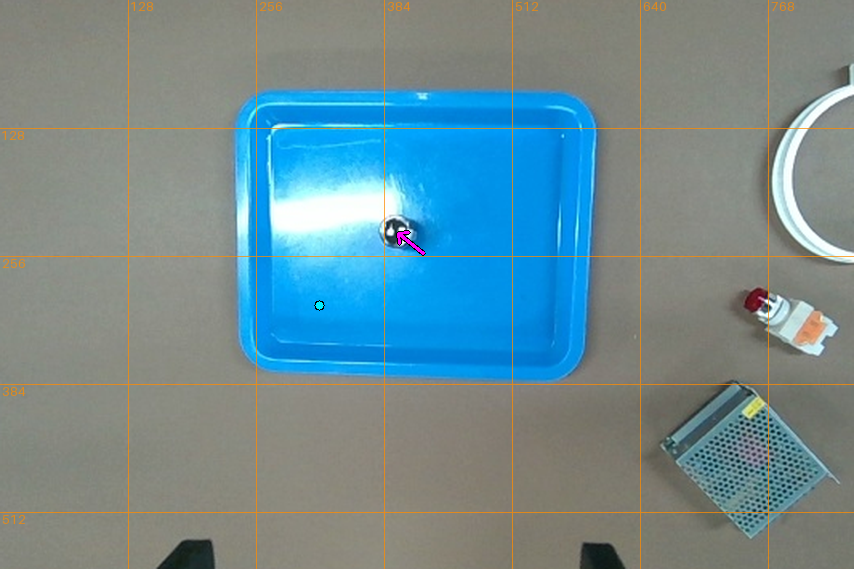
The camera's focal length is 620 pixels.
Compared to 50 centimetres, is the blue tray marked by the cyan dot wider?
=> no
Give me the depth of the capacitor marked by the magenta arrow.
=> about 56.4 centimetres
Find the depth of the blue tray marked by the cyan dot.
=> about 62.6 centimetres
